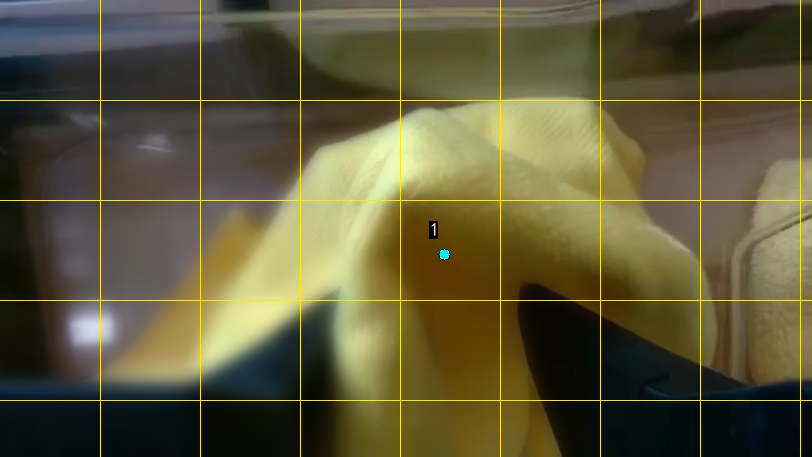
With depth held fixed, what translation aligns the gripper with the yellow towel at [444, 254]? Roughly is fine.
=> You'd go 2 mm to the left and 18 mm up.
